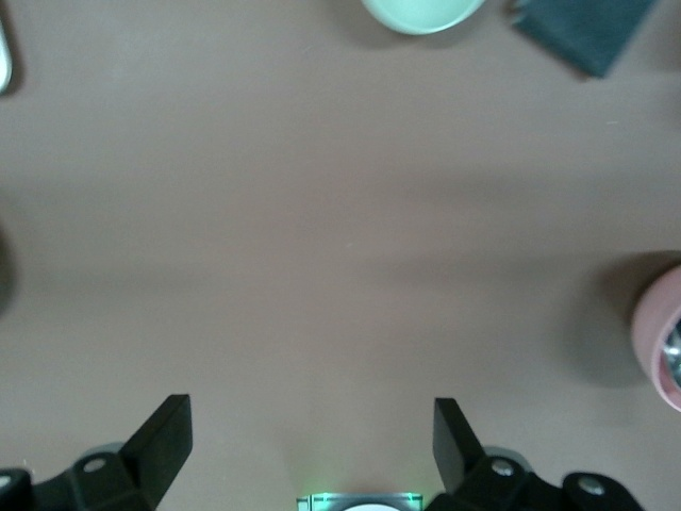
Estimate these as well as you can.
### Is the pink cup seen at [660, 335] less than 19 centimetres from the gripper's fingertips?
nope

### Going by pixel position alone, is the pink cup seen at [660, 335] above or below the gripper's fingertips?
above

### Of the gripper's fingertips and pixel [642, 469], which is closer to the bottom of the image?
pixel [642, 469]

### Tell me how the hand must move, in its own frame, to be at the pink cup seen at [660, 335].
right by 35.2 centimetres / down by 5.5 centimetres / forward by 26.3 centimetres

